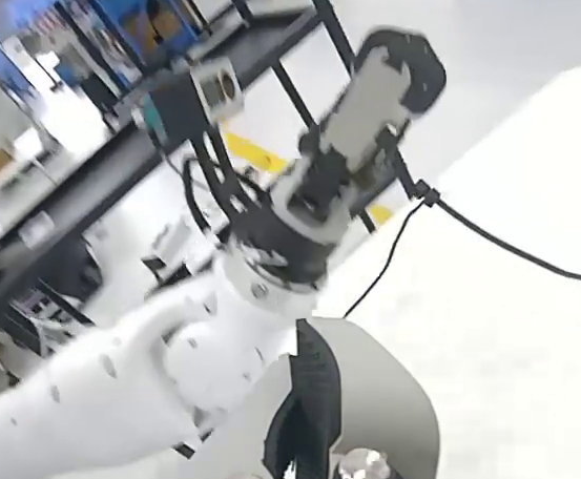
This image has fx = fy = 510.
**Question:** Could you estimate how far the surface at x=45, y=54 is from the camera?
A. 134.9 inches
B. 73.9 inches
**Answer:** A

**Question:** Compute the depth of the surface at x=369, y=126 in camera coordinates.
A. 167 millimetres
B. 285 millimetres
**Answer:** B

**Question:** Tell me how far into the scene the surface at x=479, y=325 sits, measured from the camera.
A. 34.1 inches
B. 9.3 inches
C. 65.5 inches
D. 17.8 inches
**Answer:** D

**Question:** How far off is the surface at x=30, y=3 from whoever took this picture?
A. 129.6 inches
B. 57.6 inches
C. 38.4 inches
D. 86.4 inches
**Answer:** A

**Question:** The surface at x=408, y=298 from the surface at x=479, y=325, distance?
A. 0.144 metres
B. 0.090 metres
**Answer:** B

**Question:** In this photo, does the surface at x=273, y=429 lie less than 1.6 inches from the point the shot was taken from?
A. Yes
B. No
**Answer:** B

